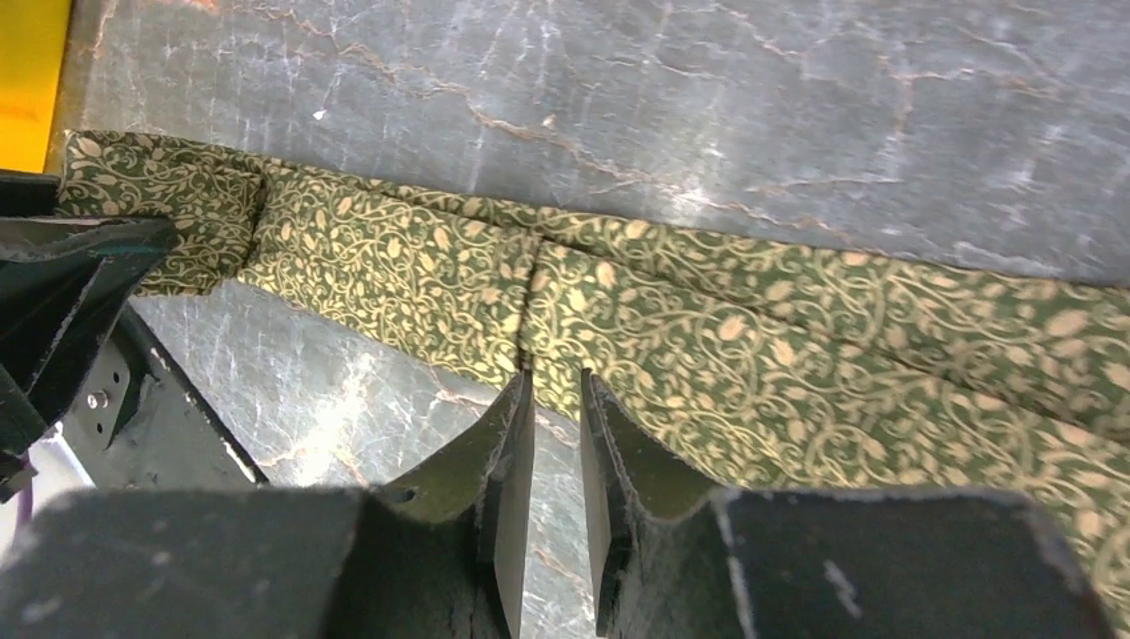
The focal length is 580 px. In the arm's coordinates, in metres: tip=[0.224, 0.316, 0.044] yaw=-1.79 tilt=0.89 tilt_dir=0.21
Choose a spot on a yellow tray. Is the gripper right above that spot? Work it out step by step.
Yellow tray: at (29, 107)
Where the gripper would land: (610, 364)
Gap right in the image: about -0.337 m
Gap up in the image: about 0.116 m
Image right, in the arm's axes = (cos(yaw), sin(yaw)) = (cos(-1.79), sin(-1.79)) = (-0.217, -0.976)
Image up, in the arm's axes = (-sin(yaw), cos(yaw)) = (0.976, -0.217)
Move = gap right * image right + gap up * image up = -0.337 * (-0.217, -0.976) + 0.116 * (0.976, -0.217) = (0.186, 0.304) m
Target = tip + move = (0.224, 0.316) + (0.186, 0.304) = (0.410, 0.620) m
Distance to move = sqrt(0.186^2 + 0.304^2) = 0.356 m
Lined up (within 0.02 m)? 0.356 >= 0.02, so no
